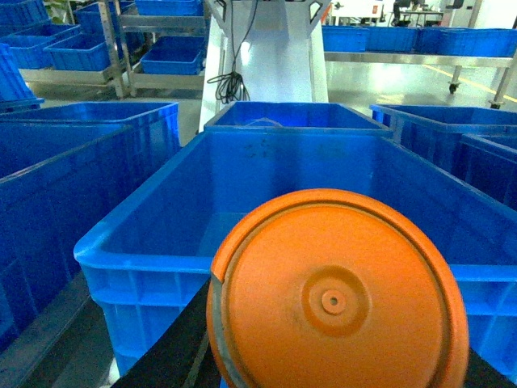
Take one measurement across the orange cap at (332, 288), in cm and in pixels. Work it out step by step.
Physical size ≈ 4.9 cm
Edge pixels: (211, 288), (457, 288)
Size in the image = 457 - 211 = 246 px
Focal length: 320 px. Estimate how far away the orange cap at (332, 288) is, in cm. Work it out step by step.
Distance from the camera = focal length · physical size / size in the image = 320 · 4.9 / 246 = 6.4 cm
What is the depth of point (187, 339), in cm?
6.4
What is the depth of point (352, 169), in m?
0.59
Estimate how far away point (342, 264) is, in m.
0.06
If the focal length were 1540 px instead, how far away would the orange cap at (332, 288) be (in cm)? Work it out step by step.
Distance from the camera = focal length · physical size / size in the image = 1540 · 4.9 / 246 = 30.7 cm
